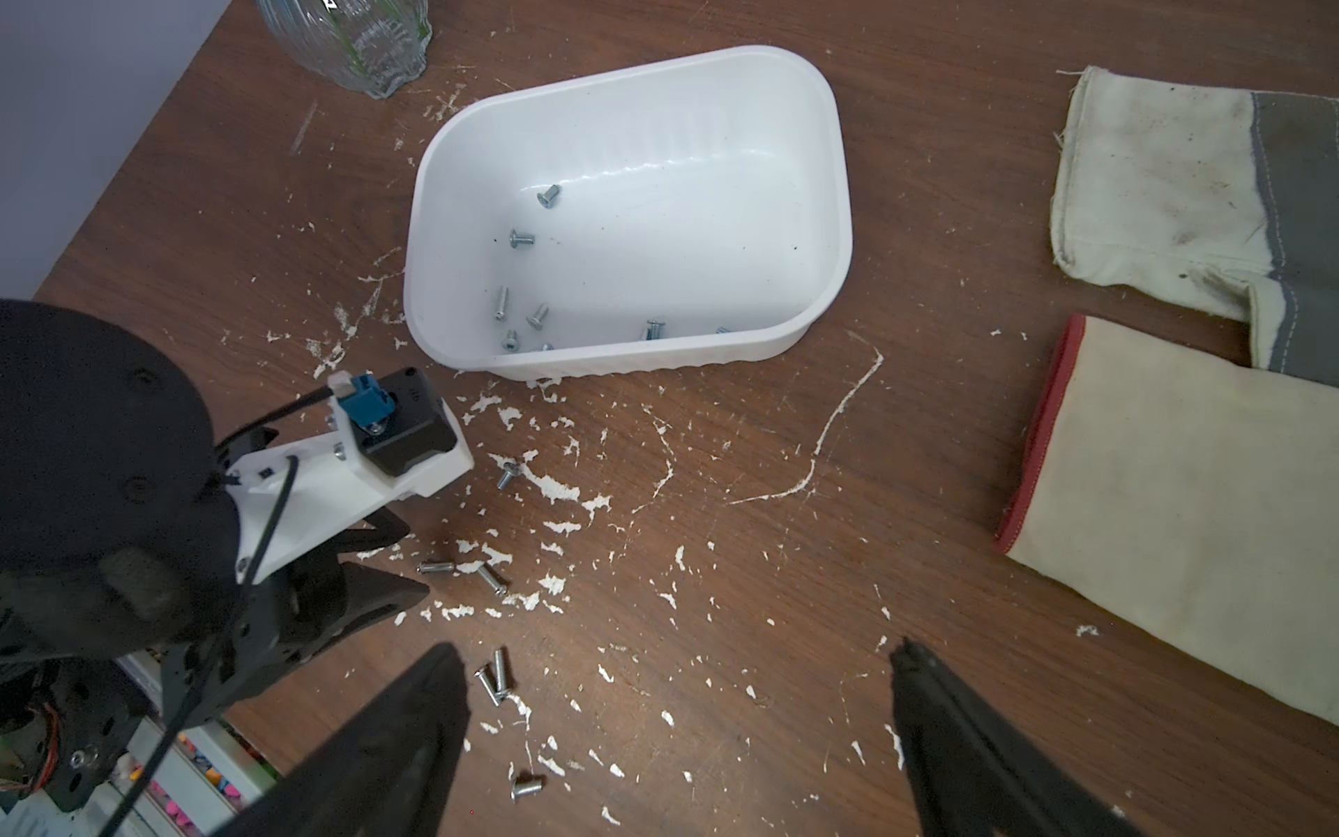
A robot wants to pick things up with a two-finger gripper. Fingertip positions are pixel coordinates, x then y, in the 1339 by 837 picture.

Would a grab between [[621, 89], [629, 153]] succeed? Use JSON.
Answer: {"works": true}

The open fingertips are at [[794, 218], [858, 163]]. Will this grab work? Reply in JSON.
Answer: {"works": false, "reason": "off_balance"}

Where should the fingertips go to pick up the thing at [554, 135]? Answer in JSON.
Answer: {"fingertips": [[784, 195], [870, 185]]}

